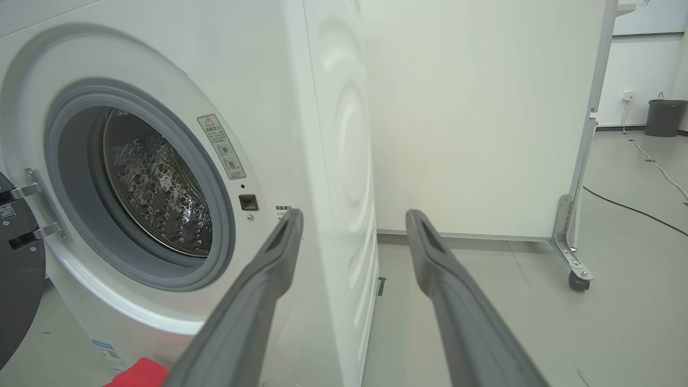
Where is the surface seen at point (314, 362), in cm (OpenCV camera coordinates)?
(-4.8, 24.4, 42.7)

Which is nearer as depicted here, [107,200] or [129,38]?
[129,38]

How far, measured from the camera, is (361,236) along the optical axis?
1.917 ft

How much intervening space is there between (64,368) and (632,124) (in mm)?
4122

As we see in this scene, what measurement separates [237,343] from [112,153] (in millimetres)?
618

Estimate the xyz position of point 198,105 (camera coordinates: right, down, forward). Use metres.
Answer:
(-0.165, -0.121, 0.297)

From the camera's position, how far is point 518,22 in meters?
0.641

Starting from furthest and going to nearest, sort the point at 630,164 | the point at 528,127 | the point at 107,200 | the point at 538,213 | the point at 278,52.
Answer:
the point at 630,164 → the point at 538,213 → the point at 528,127 → the point at 107,200 → the point at 278,52

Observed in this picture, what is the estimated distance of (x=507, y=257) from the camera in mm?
952

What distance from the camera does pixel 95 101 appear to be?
0.323 m

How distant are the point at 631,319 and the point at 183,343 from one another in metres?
1.065

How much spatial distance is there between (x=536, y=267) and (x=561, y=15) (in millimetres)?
732

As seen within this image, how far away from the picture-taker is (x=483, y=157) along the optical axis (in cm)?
81.1

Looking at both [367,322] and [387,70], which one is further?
[387,70]

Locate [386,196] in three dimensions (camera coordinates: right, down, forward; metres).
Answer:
(0.150, -0.057, 0.939)

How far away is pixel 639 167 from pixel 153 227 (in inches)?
100.16

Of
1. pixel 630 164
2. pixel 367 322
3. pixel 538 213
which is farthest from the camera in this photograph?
pixel 630 164

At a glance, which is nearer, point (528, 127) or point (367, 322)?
point (367, 322)

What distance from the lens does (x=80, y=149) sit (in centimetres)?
41.7

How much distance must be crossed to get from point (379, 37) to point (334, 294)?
2.316 feet

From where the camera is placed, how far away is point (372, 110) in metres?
0.820

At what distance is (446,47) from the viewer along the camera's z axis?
0.703 metres

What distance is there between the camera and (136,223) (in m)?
0.520
